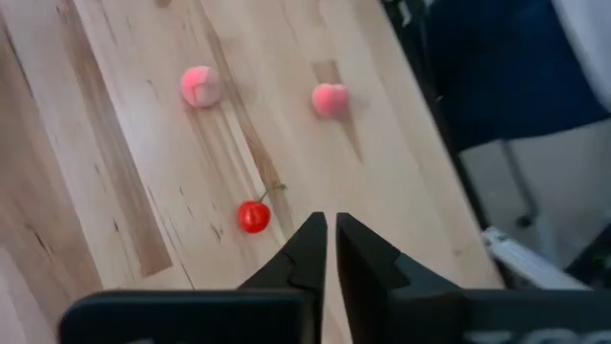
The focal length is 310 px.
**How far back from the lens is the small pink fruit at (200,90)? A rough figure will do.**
About 0.24 meters.

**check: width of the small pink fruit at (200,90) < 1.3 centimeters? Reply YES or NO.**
NO

